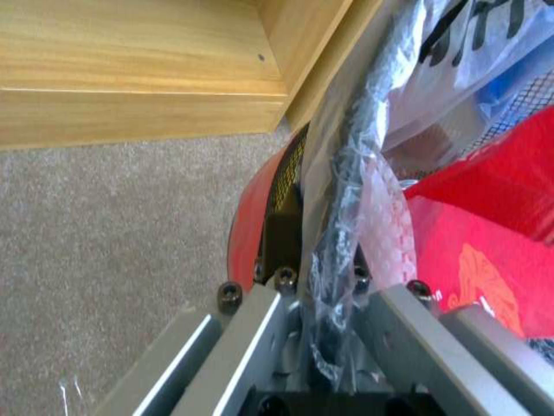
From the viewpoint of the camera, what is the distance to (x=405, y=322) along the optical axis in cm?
7.3

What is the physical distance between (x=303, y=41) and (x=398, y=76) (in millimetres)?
432

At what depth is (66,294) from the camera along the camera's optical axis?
0.340 metres

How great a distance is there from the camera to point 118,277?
1.227ft

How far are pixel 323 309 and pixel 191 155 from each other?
443mm

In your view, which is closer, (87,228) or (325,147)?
(325,147)

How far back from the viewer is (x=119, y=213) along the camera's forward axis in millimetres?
400

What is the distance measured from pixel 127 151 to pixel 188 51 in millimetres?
152

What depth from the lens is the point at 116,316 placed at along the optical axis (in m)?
0.359

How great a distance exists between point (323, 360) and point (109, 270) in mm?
370

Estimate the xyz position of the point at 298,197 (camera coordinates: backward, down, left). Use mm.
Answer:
(-108, -3, -9)

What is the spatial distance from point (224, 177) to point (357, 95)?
43.2cm

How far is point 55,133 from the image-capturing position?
370 millimetres

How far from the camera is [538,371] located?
6.0cm

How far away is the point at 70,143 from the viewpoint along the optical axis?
1.289 feet

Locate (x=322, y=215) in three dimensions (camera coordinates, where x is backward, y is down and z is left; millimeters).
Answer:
(-91, 2, -15)

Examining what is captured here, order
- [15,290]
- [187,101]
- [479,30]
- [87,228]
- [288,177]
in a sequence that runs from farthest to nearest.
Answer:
[187,101], [87,228], [15,290], [479,30], [288,177]

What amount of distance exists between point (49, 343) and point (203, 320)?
1.150 feet

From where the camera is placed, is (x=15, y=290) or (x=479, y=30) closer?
(x=479, y=30)

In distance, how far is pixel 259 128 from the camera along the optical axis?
0.575 metres

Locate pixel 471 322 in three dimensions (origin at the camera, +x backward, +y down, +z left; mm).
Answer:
(-73, 23, -51)

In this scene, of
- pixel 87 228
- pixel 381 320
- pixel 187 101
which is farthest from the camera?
pixel 187 101

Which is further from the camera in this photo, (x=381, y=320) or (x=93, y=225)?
(x=93, y=225)
